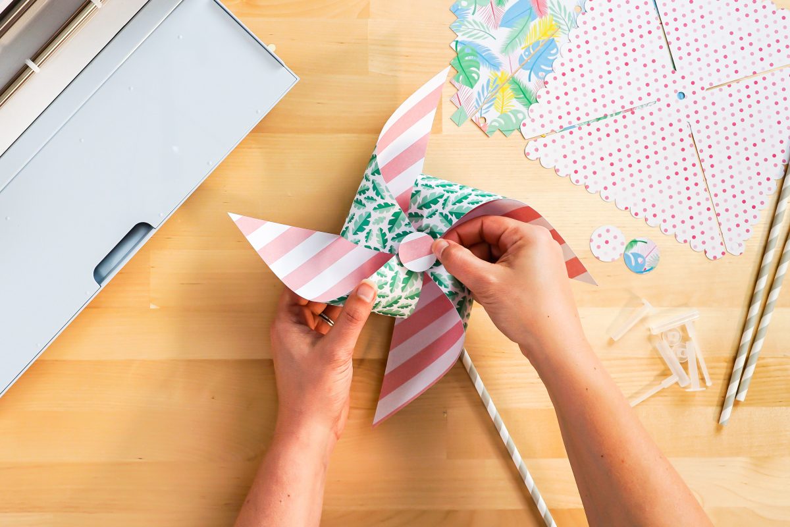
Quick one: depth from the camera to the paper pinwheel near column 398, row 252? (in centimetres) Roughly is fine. 45 centimetres
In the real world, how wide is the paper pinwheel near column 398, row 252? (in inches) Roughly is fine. 9 inches
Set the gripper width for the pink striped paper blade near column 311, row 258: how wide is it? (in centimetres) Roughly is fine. 5 centimetres
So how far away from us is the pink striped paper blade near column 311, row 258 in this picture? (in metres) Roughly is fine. 0.46 metres
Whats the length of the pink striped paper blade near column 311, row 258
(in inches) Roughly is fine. 4 inches
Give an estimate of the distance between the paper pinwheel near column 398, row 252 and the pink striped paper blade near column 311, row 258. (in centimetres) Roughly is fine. 6 centimetres
